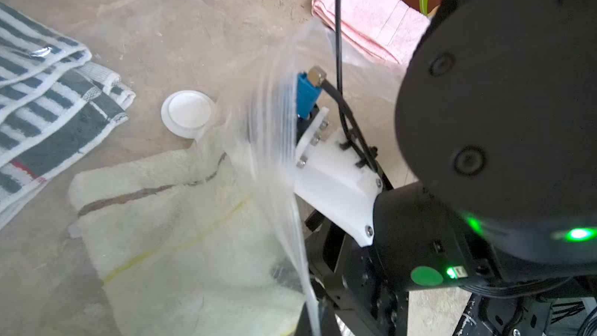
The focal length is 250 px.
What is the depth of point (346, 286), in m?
0.12
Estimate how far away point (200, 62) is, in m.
0.32
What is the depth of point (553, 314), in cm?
32.5
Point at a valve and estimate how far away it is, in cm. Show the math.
Location: (188, 111)
Edge pixels: (173, 133), (198, 91)
Apparent size = sqrt((198 - 173)^2 + (133 - 91)^2) = 49 px
Physical size ≈ 5.6 cm
Distance = focal length * physical size / apparent size = 250 * 5.6 / 49 = 28.6 cm
